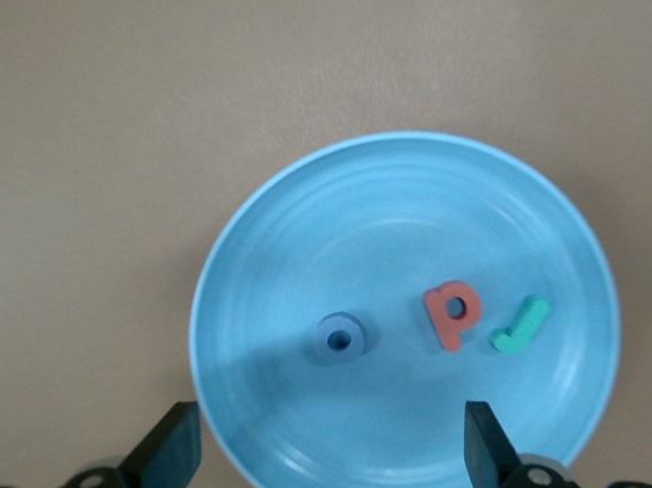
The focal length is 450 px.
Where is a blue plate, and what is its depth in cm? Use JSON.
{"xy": [379, 218], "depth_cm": 21.6}
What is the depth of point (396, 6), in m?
0.209
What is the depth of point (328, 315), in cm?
22.0
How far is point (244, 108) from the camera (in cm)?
21.5
